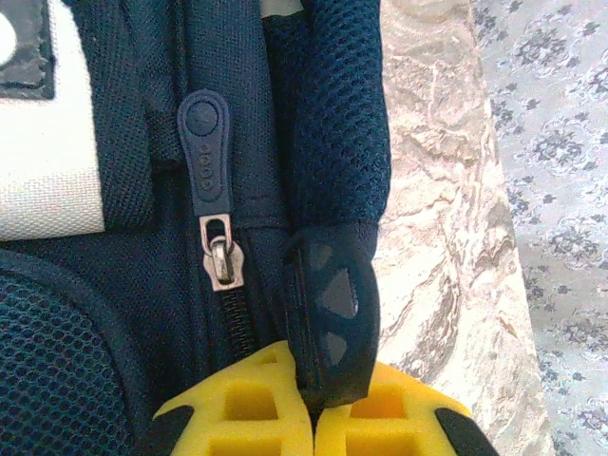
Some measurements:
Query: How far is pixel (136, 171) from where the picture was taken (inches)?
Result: Close to 3.5 in.
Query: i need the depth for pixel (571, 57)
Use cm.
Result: The camera is 40.6 cm from pixel (571, 57).
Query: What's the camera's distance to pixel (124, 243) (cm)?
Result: Roughly 9.4 cm from the viewpoint.
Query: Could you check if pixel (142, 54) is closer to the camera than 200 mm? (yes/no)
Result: Yes.
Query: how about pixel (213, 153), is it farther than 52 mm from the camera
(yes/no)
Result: Yes.
